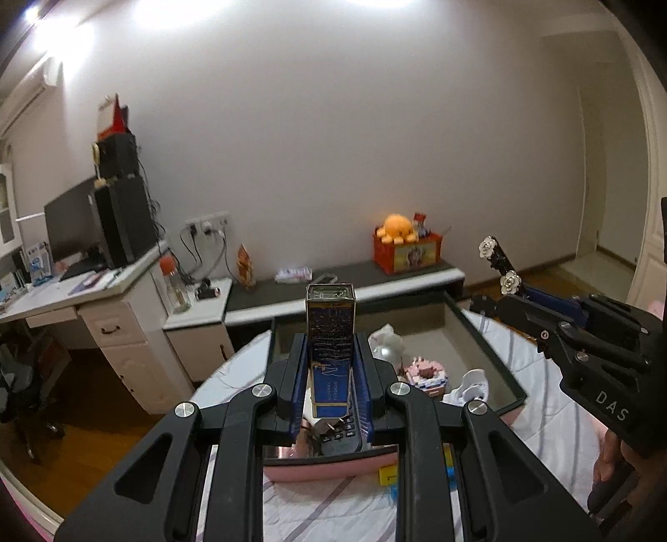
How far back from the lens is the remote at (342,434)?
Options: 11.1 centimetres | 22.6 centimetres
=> 22.6 centimetres
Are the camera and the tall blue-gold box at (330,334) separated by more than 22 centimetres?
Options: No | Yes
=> No
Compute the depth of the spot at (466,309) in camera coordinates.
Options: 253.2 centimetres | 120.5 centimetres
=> 120.5 centimetres
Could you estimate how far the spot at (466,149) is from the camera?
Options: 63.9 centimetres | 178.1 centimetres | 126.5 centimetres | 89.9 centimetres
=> 126.5 centimetres
